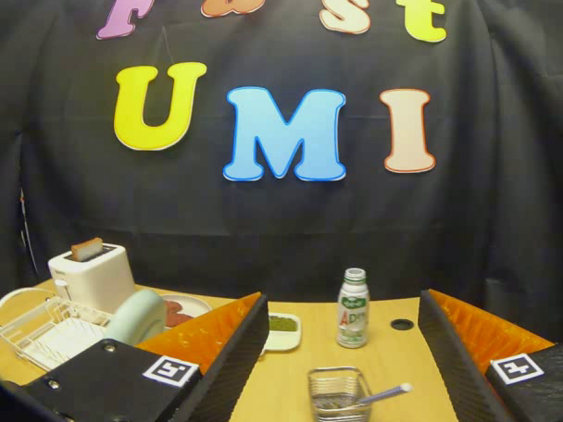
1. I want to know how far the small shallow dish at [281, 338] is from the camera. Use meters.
About 0.586 meters.
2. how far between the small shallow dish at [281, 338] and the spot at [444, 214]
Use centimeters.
About 65.4 centimeters.
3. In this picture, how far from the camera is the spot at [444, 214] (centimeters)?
About 85.7 centimeters.
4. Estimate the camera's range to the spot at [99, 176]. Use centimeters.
About 85.2 centimeters.
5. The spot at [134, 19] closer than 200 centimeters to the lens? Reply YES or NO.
YES.
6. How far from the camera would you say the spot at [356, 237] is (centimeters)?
About 87.4 centimeters.
